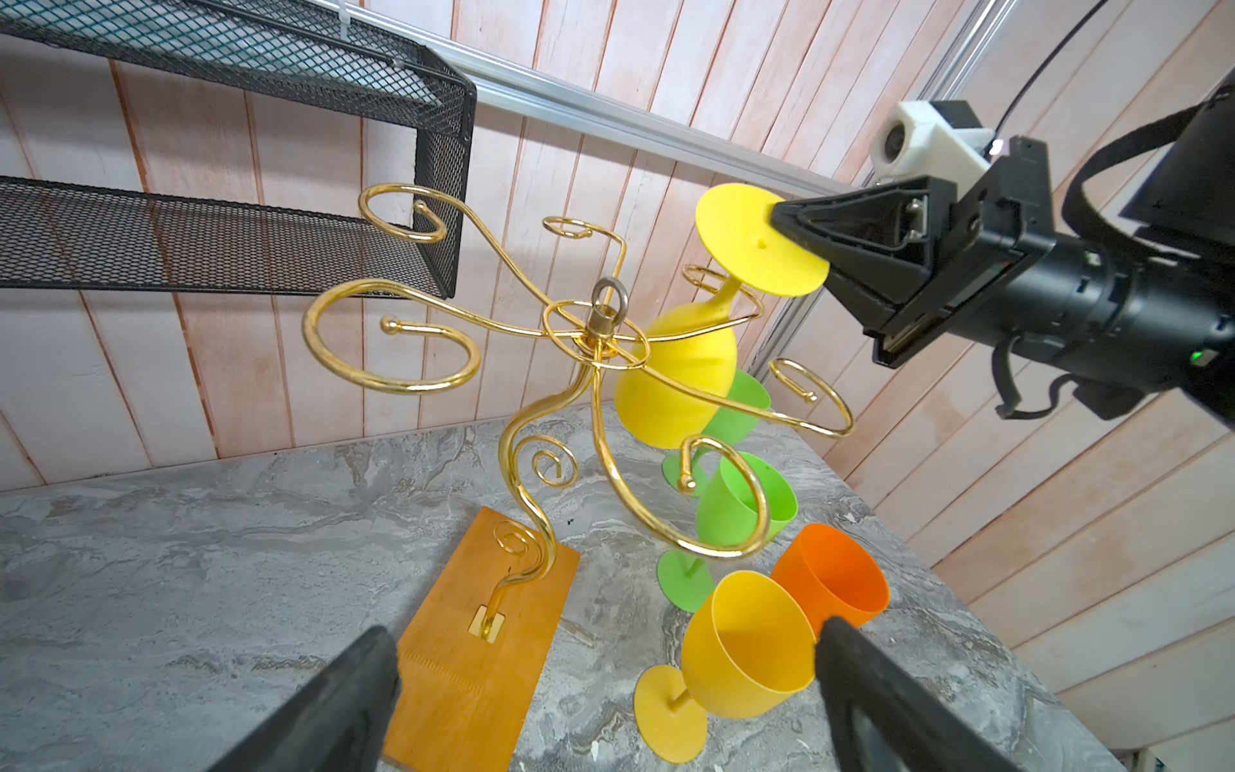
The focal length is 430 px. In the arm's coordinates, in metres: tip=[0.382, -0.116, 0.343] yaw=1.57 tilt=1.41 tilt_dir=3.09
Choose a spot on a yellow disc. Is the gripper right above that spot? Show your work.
Yellow disc: at (786, 271)
Spot straight below the gripper: below the picture
Error right in the picture ≈ 0.080 m
Error up in the picture ≈ 0.156 m
Picture right, in the arm's axes = (cos(yaw), sin(yaw)) = (cos(1.57), sin(1.57)) = (0.001, 1.000)
Picture up, in the arm's axes = (-sin(yaw), cos(yaw)) = (-1.000, 0.001)
Move = error right × picture right + error up × picture up = 0.080 × (0.001, 1.000) + 0.156 × (-1.000, 0.001) = (-0.156, 0.080) m
Target = tip + move = (0.382, -0.116) + (-0.156, 0.080) = (0.226, -0.036) m
Distance to move = √((-0.156)² + 0.080²) = 0.175 m
Lined up (within 0.02 m)? 0.175 ≥ 0.02, so no
